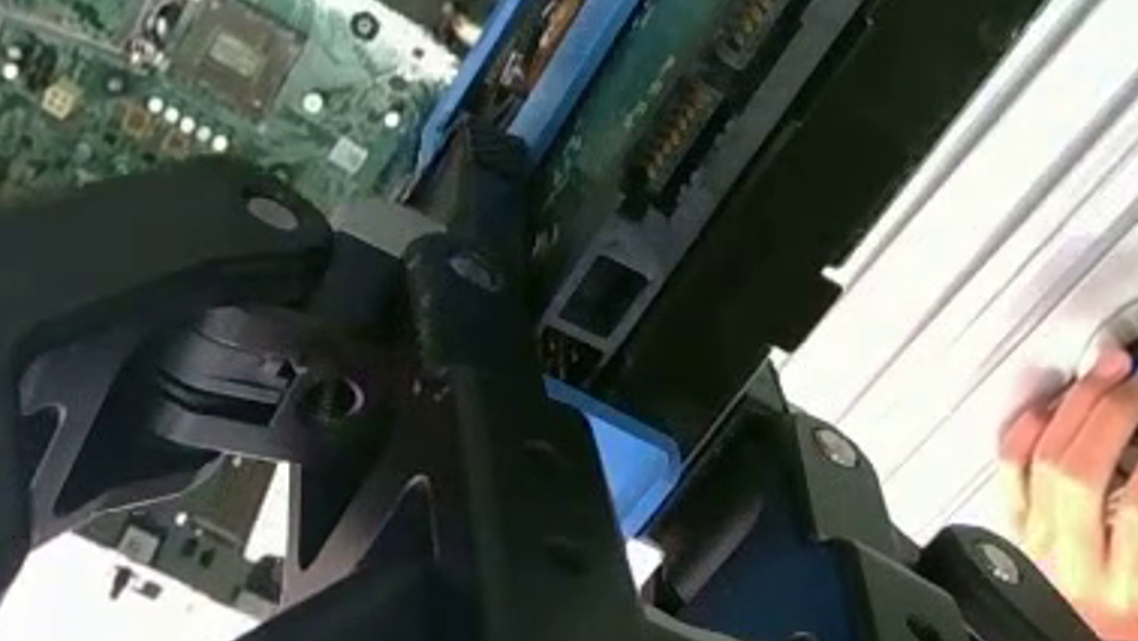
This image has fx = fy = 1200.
### The square chip: how wide?
I'd put it at 4.2 cm.

